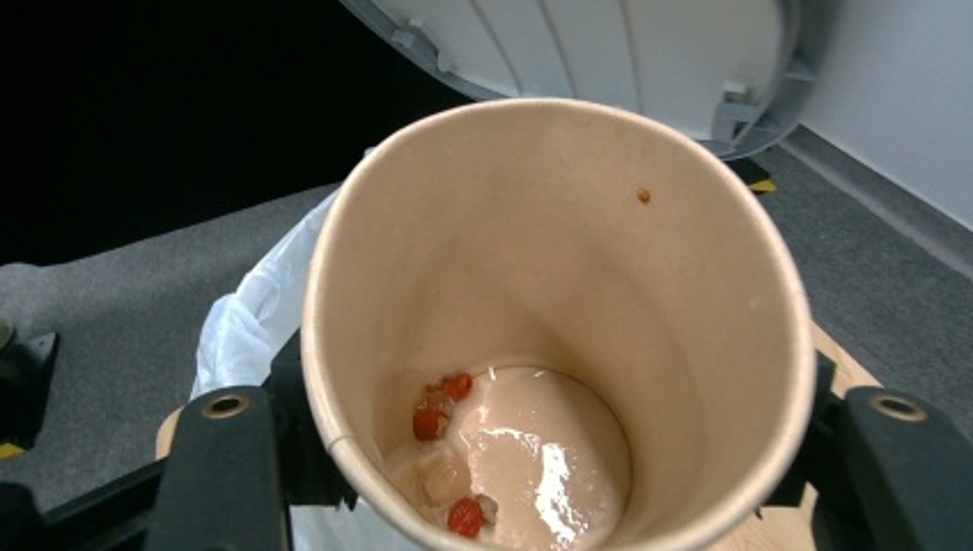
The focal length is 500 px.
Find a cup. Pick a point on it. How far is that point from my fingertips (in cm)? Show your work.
Where the fingertips would meet: pixel (524, 304), depth ≈ 11.2 cm
Cup: pixel (545, 235), depth ≈ 13.1 cm
Forward = object depth − fingertip depth = 13.1 − 11.2 = 1.9 cm
Right of the fingertips ≈ 0.7 cm
Down from the fingertips ≈ -1.7 cm
Total distance = √(forward² + right² + down²) = √(1.9² + 0.7² + (-1.7)²) = 2.6 cm
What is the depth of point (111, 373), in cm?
120.3
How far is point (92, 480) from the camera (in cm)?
103.1
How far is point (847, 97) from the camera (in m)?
1.409
